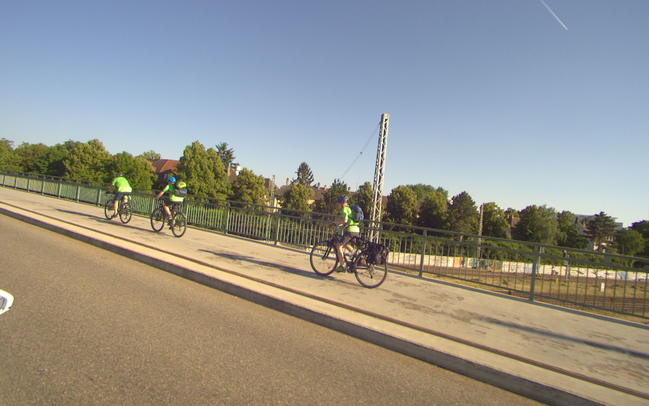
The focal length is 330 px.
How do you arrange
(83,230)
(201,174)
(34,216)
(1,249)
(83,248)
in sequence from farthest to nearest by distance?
1. (201,174)
2. (34,216)
3. (83,230)
4. (83,248)
5. (1,249)

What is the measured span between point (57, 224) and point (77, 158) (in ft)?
245

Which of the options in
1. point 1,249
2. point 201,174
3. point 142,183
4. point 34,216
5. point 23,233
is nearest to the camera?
point 1,249

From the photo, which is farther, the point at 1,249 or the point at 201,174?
the point at 201,174

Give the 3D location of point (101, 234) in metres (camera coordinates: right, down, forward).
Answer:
(-5.73, 0.56, 8.51)

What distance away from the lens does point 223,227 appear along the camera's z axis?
12350 mm

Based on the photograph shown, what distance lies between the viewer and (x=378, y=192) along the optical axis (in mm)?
20333

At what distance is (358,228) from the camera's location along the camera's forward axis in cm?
645

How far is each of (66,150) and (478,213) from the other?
9556 centimetres

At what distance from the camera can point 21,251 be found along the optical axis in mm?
6434

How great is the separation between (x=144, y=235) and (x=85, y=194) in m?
12.0

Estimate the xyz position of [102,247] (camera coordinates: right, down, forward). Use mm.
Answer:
(-5147, 782, 7692)

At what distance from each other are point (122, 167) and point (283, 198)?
3276cm

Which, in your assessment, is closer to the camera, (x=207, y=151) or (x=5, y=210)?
(x=5, y=210)

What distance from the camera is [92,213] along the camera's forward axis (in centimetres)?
1327

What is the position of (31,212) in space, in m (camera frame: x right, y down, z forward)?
(-9.85, 0.02, 11.15)

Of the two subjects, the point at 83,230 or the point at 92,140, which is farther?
the point at 92,140

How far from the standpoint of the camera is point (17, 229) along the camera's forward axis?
880 cm

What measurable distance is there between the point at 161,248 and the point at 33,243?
8.38 feet

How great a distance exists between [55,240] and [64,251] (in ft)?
4.59

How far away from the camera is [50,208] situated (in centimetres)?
1339

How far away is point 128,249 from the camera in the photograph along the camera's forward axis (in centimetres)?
725

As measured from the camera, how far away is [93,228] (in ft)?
30.7
